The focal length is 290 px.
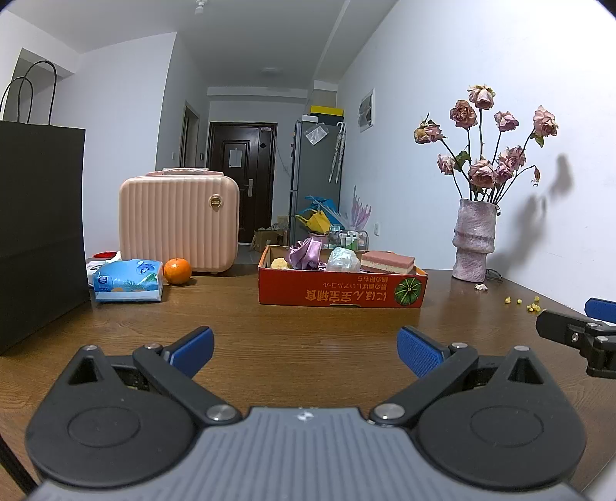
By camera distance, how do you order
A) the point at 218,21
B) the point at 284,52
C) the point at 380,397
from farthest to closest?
the point at 284,52 → the point at 218,21 → the point at 380,397

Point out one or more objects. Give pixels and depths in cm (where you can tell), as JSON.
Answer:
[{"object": "shallow red cardboard box", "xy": [341, 289], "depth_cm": 52.8}, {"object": "crumpled purple cloth", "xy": [306, 254], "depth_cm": 55.6}, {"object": "wooden table", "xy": [308, 320], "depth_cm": 47.7}, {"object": "pink case", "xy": [179, 222], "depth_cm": 62.6}, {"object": "black paper bag", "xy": [41, 227]}]

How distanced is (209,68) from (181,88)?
0.821m

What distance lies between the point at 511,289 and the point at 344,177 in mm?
2630

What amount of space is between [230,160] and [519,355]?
16.718ft

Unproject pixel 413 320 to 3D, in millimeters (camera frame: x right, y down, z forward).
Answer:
(194, 113, 492)

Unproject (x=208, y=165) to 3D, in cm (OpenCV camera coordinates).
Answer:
(-171.6, -161.3, 462.9)

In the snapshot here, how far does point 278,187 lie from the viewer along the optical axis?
16.096ft

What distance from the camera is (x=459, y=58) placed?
980mm

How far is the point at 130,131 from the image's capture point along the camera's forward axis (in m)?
2.344

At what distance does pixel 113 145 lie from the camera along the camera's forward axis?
7.675 ft

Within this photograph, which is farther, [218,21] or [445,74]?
[218,21]

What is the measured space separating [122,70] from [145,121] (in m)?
0.779

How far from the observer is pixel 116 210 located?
2.506m

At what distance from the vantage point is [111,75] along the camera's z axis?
2.130 m

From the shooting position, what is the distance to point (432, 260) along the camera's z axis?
1.370 metres

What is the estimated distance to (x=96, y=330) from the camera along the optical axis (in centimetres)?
34.9

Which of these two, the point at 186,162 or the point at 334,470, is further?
the point at 186,162
